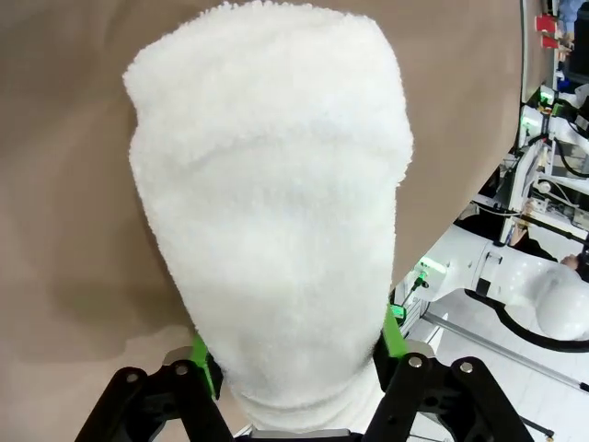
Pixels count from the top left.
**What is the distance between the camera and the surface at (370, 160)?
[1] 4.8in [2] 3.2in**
2

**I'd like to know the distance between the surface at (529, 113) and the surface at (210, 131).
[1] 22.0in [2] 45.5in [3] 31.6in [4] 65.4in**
4

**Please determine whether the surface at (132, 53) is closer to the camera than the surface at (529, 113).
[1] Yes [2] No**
1

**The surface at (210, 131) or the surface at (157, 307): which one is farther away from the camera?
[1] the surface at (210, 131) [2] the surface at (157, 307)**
2

